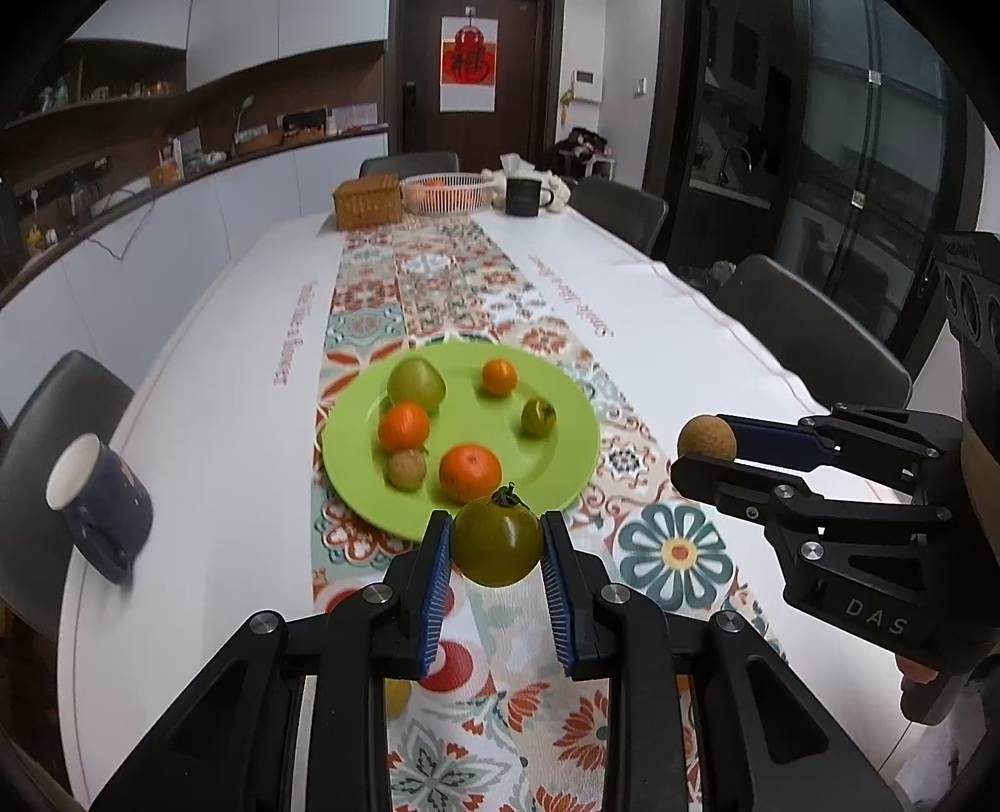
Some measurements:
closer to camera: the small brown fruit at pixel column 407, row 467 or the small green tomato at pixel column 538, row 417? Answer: The small brown fruit.
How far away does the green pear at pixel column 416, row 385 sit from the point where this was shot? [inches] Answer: Roughly 11.6 in.
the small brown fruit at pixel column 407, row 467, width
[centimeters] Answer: Roughly 2.9 cm.
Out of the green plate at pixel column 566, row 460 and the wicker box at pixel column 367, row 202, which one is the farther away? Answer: The wicker box.
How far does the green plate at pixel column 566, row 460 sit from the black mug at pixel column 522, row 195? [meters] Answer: Roughly 0.768 m.
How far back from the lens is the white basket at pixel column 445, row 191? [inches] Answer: Roughly 31.0 in.
